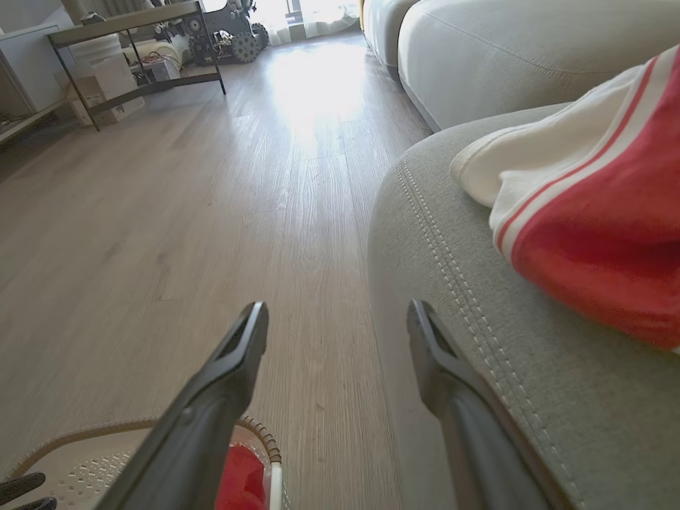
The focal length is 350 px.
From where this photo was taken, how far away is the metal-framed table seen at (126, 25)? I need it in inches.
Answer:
about 64.0 inches
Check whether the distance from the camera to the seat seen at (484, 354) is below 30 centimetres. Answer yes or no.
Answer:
yes
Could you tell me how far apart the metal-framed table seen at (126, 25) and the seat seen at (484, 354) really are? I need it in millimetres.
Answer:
about 2154 millimetres
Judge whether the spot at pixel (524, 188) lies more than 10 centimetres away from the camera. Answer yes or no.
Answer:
yes
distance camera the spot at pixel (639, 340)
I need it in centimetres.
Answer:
about 13.8 centimetres
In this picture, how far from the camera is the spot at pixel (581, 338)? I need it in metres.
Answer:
about 0.148 metres
